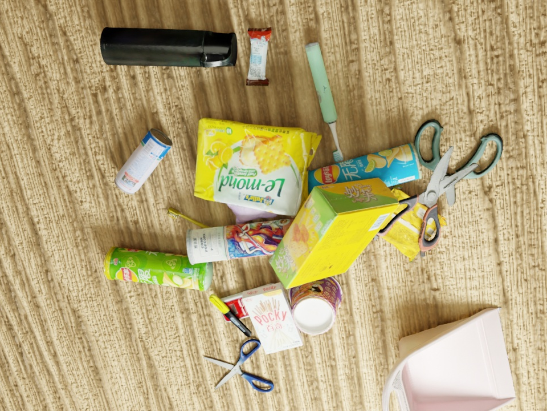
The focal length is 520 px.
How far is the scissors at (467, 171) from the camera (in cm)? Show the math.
Edge pixels: (415, 150), (503, 150)
Real size across the view ≈ 16.2 cm
Size in pixels = 503 - 415 = 88 px
Depth = focal length * real size / size in pixels = 520 * 16.2 / 88 = 95.7 cm
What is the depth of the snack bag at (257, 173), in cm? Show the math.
Edge pixels: (197, 143), (314, 156)
Real size across the view ≈ 21.9 cm
Size in pixels = sqrt((314 - 197)^2 + (156 - 143)^2) = 118 px
Depth = focal length * real size / size in pixels = 520 * 21.9 / 118 = 96.5 cm
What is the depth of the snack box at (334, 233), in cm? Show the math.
Edge pixels: (377, 178), (284, 287)
Real size across the view ≈ 25.6 cm
Size in pixels = sqrt((377 - 284)^2 + (287 - 178)^2) = 143 px
Depth = focal length * real size / size in pixels = 520 * 25.6 / 143 = 93.1 cm
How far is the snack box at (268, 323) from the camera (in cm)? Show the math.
Edge pixels: (260, 286), (283, 350)
Real size across the view ≈ 14.3 cm
Size in pixels = sqrt((283 - 260)^2 + (350 - 286)^2) = 68 px
Depth = focal length * real size / size in pixels = 520 * 14.3 / 68 = 109.4 cm
